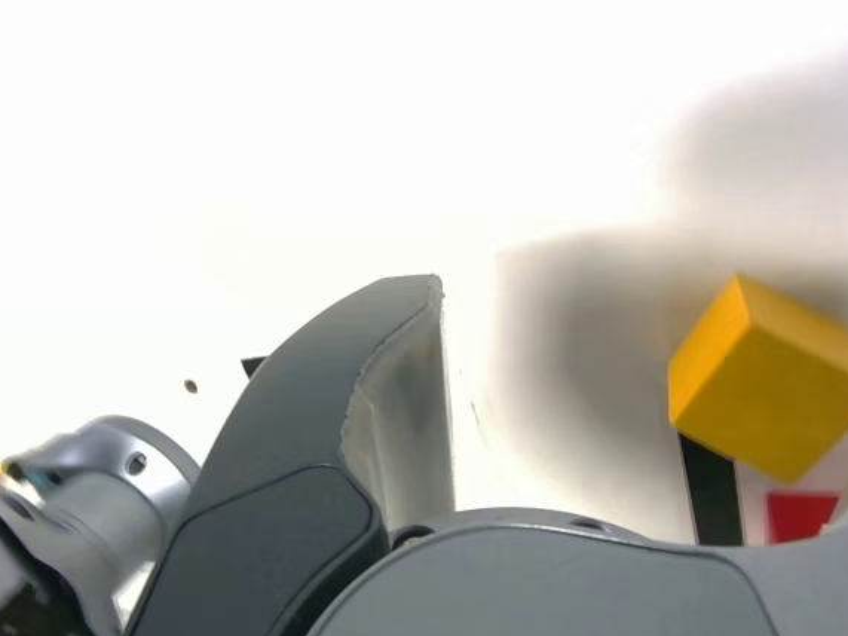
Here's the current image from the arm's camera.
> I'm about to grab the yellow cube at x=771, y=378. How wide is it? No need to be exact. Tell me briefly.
Something like 53 millimetres.
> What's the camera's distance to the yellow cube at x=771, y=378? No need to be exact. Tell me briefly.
Around 159 millimetres.
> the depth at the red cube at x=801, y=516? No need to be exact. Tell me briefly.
217 millimetres, roughly.
